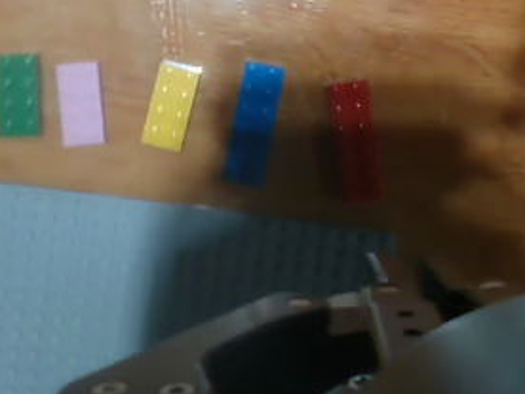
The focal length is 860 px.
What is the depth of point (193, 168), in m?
0.28
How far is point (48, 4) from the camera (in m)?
0.28
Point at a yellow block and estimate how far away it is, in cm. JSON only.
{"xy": [177, 80], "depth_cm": 28.4}
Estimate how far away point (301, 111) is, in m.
0.29
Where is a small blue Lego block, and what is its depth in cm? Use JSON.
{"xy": [244, 168], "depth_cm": 28.4}
